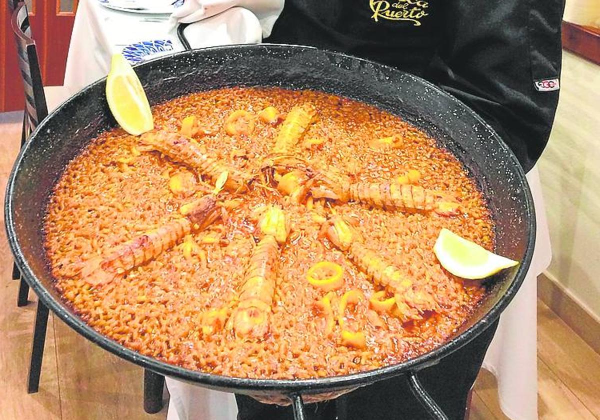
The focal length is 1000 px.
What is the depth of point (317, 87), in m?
1.159
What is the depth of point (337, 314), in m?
0.873
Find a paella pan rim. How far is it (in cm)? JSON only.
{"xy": [256, 382], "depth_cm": 74.4}
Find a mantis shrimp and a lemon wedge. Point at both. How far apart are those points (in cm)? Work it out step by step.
Mantis shrimp: at (383, 194), depth: about 99.1 cm
Lemon wedge: at (467, 257), depth: about 91.1 cm
Gap across the image: about 9.1 cm
Depth gap = 99.1 - 91.1 = 8.0 cm
Straight-line distance = sqrt(gap across the image^2 + depth gap^2) = sqrt(9.1^2 + 8.0^2) = 12.1 cm
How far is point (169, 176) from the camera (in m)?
1.021
